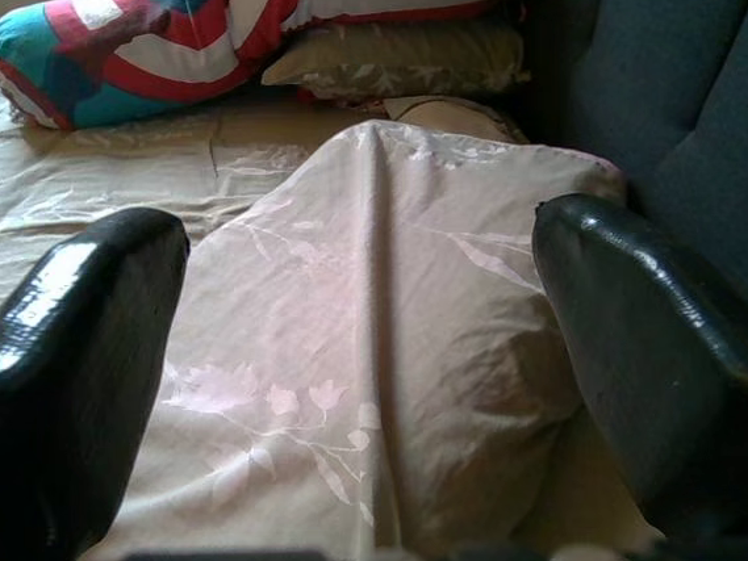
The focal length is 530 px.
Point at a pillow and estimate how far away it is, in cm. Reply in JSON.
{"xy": [472, 58], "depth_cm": 83.0}
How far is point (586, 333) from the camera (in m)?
0.083
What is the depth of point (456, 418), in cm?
33.1
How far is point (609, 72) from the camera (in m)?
0.602
